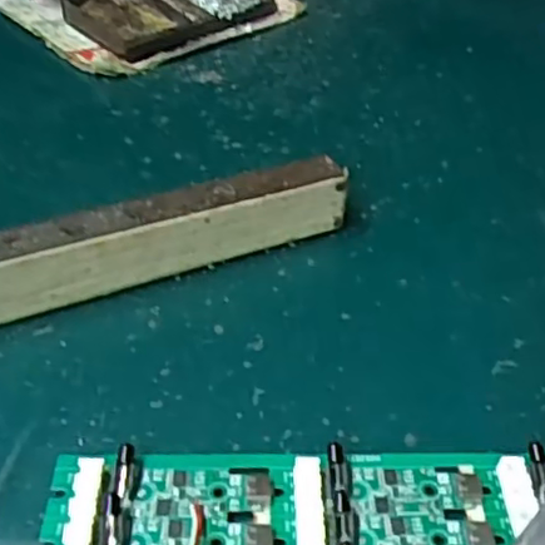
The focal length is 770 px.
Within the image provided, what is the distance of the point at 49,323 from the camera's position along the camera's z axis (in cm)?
28.1

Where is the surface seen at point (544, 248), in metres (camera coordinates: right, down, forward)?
(0.116, -0.010, 0.323)

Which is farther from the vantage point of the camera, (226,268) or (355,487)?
(226,268)

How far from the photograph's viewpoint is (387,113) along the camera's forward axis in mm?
401

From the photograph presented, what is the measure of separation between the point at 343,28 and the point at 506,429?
29.4cm

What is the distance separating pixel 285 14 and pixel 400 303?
0.808 ft

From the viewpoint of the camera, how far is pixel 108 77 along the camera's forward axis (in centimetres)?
40.6

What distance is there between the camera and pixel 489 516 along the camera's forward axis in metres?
0.229

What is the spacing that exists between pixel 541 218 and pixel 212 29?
218mm

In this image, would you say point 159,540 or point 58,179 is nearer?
point 159,540

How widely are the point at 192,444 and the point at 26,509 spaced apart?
51mm

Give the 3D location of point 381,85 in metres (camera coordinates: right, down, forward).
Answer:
(0.060, -0.103, 0.419)

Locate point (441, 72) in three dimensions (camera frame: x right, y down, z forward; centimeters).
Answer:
(9.7, -11.5, 43.5)

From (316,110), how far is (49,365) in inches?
7.79

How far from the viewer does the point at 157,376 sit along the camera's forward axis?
0.266 meters

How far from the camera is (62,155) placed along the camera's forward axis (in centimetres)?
35.7

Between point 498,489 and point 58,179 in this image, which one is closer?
point 498,489

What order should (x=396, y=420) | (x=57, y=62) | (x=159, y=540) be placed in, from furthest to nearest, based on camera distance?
(x=57, y=62) > (x=396, y=420) > (x=159, y=540)

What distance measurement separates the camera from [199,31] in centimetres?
43.7

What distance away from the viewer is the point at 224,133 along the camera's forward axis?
378mm

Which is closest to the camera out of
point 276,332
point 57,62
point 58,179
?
point 276,332

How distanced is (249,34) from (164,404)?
0.878 ft

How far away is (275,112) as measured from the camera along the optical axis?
39.6cm
